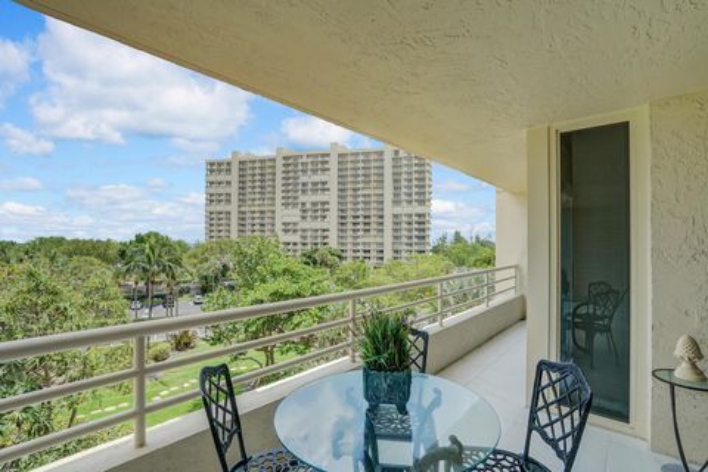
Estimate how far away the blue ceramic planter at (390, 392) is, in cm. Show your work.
Opposite edges: (363, 390), (410, 390)
True span: about 21.9 cm
Span in the image = 410 - 363 = 47 px
Focal length: about 390 px
Depth = focal length * true span / span in the image = 390 * 21.9 / 47 = 181.7 cm
